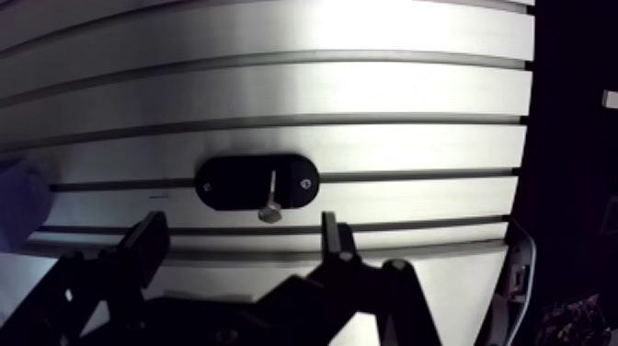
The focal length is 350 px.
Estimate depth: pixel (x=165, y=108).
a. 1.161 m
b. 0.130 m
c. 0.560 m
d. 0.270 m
d.
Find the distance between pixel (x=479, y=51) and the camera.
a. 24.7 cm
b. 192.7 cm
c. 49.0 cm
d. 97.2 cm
a.
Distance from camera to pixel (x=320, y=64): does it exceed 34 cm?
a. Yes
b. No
b.
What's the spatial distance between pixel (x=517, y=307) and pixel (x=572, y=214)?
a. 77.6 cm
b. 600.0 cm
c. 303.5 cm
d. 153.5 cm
d.
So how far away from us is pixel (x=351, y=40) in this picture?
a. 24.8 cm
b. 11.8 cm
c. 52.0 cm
a.
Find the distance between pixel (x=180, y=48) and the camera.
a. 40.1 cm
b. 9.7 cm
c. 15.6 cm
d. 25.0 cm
d.
